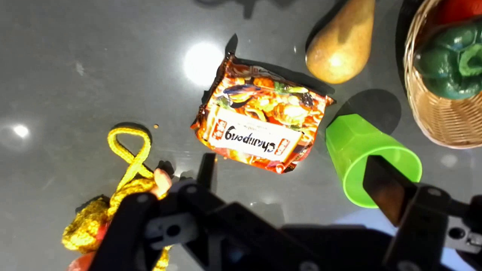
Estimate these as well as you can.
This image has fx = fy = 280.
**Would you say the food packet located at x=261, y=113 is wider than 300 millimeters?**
no

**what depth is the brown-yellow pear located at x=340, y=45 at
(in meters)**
0.297 meters

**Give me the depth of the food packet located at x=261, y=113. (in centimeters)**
35.5 centimeters

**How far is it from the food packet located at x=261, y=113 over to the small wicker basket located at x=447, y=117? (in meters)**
0.246 meters

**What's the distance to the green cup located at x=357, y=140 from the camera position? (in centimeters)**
32.6 centimeters

